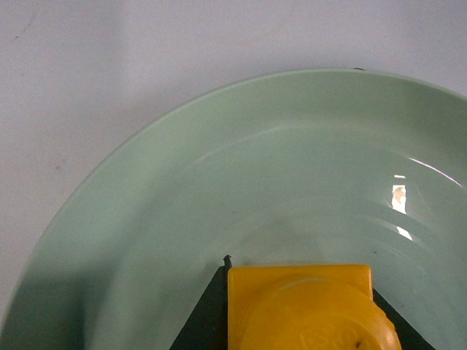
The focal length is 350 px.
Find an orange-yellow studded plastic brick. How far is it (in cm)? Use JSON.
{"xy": [312, 339], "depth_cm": 6.1}
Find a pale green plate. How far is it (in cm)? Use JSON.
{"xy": [279, 168], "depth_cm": 10.9}
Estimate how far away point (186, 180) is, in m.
0.106
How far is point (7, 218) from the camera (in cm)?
11.1
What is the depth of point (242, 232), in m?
0.108
